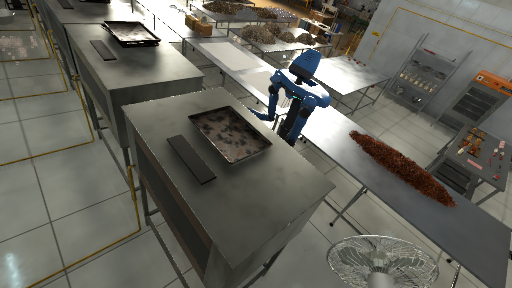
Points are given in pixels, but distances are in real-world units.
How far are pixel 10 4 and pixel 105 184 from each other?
19.398 ft

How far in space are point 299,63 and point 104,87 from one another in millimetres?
1596

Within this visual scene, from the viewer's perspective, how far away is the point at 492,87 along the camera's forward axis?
5.06m

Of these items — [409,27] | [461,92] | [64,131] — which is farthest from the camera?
[409,27]

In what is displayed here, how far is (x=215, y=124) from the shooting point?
163.1 centimetres

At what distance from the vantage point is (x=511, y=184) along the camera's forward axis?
16.156 feet

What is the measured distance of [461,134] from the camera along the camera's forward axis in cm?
414.9

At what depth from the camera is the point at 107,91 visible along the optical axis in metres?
1.76

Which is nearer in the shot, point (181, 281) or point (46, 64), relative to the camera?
point (181, 281)

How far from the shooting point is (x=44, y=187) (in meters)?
2.57

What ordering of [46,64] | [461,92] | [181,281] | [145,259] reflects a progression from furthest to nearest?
[461,92], [46,64], [145,259], [181,281]

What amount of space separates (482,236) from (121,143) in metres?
3.65

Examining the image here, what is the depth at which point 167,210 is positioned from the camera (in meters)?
1.53

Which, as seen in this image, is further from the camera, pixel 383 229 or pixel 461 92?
pixel 461 92

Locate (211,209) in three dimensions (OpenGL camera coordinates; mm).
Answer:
(-219, -323, -1139)

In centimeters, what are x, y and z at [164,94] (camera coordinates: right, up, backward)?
(-80.7, 43.7, -203.8)

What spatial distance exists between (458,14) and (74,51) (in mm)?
7814

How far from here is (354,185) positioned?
3.77 m

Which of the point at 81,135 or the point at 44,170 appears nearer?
the point at 44,170

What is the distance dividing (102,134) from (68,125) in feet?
2.27

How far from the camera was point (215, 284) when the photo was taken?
4.073 feet

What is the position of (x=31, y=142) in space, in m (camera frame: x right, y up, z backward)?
(-2.870, 0.019, -2.953)

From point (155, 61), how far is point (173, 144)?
3.925ft
